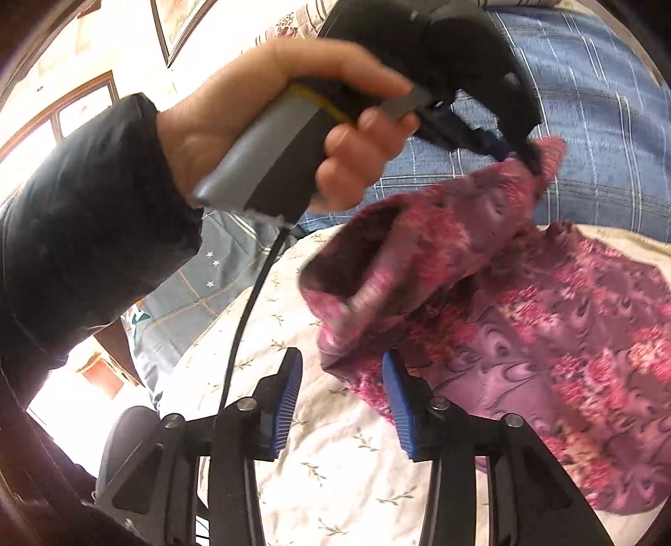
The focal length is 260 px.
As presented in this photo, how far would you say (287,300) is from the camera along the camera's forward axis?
1.188ft

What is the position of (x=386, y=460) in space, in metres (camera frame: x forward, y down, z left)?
(0.156, 0.128, -0.034)

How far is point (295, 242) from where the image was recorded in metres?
0.607

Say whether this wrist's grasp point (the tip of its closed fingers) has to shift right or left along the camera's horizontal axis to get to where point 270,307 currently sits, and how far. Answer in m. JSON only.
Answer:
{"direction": "left", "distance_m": 0.101}

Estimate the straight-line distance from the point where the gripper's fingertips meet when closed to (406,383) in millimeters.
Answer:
46

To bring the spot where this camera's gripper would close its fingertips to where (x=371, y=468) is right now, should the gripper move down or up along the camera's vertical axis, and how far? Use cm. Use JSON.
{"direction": "down", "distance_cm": 9.7}

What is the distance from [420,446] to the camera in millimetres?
63

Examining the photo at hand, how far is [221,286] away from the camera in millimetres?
504

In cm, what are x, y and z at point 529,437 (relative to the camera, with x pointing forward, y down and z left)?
(5.4, 4.8, -6.0)

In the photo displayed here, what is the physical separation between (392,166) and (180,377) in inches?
19.62

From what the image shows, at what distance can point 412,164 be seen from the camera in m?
0.402

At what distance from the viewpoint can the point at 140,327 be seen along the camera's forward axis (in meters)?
0.390

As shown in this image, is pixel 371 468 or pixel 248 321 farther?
pixel 248 321

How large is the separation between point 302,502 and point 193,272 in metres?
0.501

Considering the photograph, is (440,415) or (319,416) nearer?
(440,415)

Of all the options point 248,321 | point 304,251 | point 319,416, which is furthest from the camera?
point 304,251

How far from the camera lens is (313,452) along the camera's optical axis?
0.180m

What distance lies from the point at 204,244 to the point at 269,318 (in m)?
0.347

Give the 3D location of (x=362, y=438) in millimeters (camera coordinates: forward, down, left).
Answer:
(176, 119, -17)

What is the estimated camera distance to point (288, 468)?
174mm

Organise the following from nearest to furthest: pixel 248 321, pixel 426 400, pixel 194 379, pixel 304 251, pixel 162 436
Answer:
pixel 162 436 → pixel 426 400 → pixel 194 379 → pixel 248 321 → pixel 304 251

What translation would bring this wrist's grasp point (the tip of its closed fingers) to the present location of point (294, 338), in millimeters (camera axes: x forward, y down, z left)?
(162, 23, 54)

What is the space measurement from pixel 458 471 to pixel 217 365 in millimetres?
323

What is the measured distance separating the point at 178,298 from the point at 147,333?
0.319 ft

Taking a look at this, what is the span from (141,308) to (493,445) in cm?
57.1

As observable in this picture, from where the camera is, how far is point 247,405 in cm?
7.5

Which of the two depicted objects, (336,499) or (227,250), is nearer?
(336,499)
